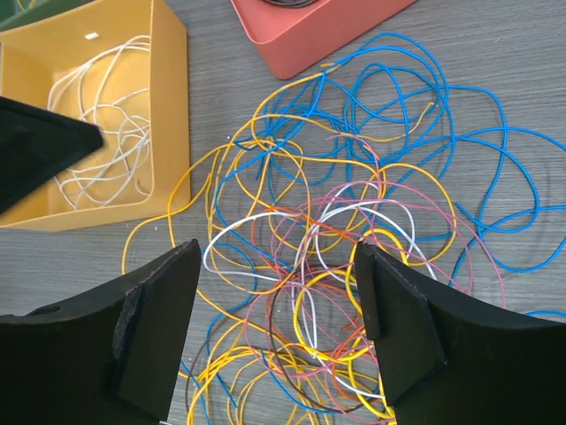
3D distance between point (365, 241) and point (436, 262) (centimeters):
5.4
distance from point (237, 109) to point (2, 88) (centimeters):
24.0
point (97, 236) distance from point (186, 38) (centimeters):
22.1
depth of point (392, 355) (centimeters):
10.8
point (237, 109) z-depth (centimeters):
32.7
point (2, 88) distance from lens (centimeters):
34.3
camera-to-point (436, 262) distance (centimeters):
25.7
